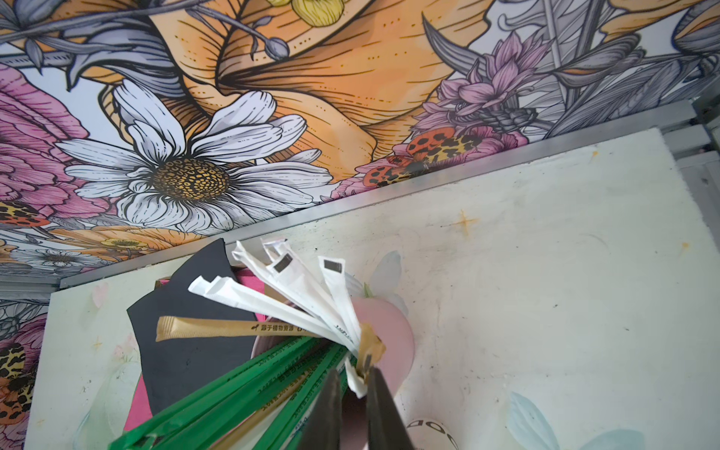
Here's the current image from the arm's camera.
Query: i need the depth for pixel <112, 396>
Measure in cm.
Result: 45.2
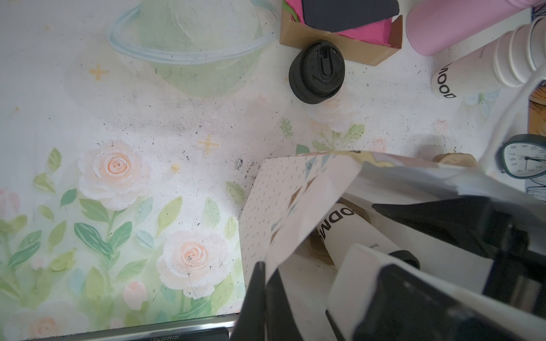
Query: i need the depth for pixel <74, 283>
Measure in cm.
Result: 27.6
